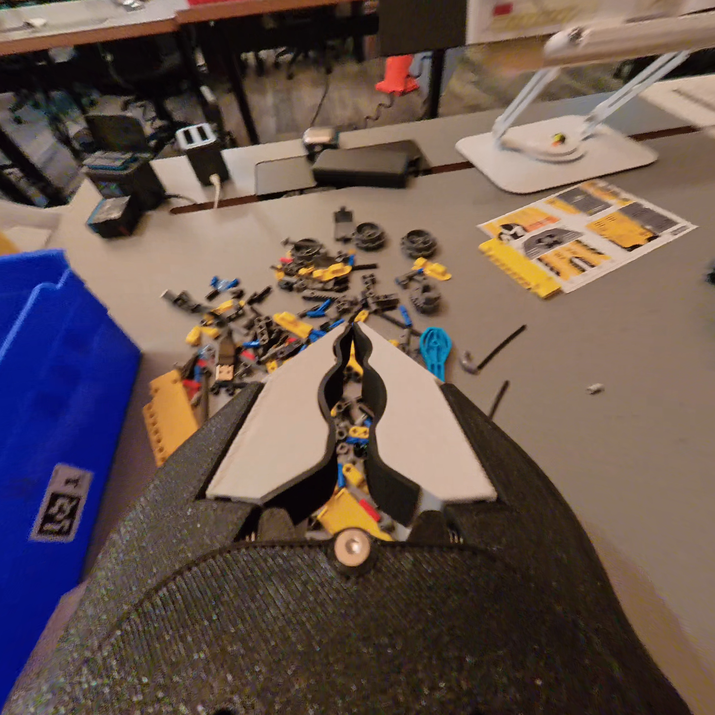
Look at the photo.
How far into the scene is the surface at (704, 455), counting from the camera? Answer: 20.2 cm.
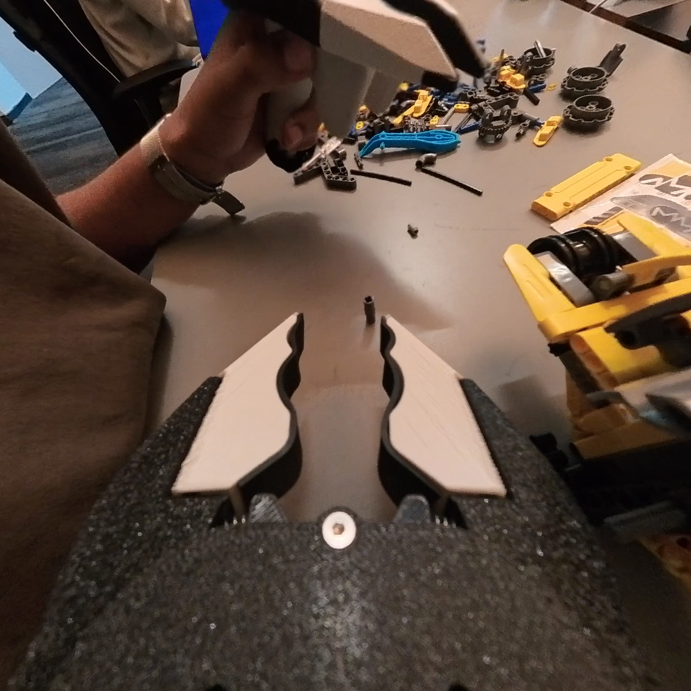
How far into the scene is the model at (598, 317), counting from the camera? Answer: 10.5 cm.
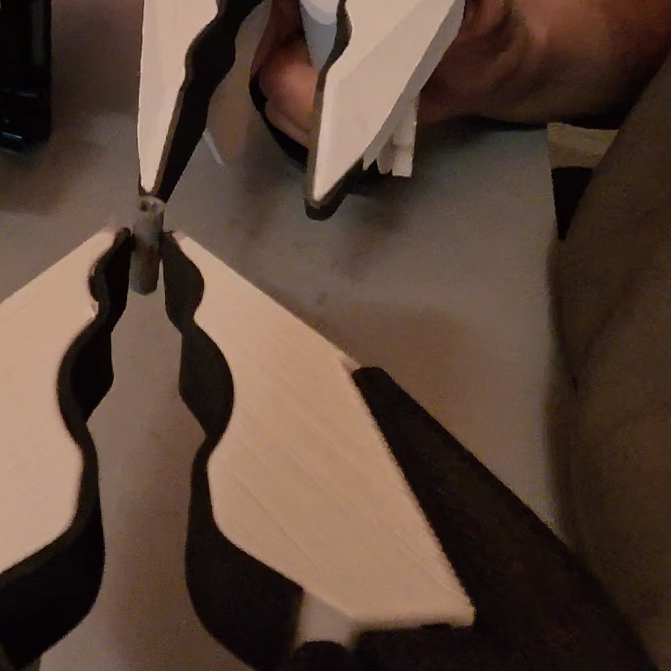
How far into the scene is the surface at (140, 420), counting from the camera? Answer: 20.7 cm.
